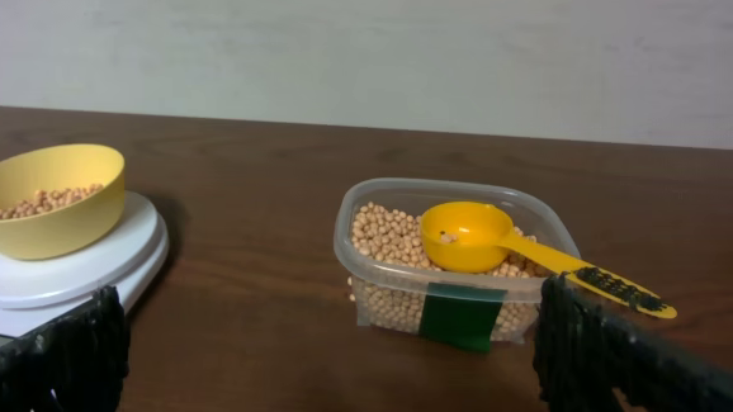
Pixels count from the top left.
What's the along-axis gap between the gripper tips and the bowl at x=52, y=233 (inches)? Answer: 7 inches
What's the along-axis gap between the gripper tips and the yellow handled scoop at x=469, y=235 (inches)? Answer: 8 inches
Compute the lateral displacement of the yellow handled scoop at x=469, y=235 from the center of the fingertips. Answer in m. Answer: right: 0.11 meters
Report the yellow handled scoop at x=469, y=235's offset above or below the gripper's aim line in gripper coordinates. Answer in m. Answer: down: 0.10 meters
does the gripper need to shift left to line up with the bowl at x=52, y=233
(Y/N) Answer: Y
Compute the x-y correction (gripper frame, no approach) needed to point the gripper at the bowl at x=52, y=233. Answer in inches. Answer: left: 7 inches, then down: 3 inches
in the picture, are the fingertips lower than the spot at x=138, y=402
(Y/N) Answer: N
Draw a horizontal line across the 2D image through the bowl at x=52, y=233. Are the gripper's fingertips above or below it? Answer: below
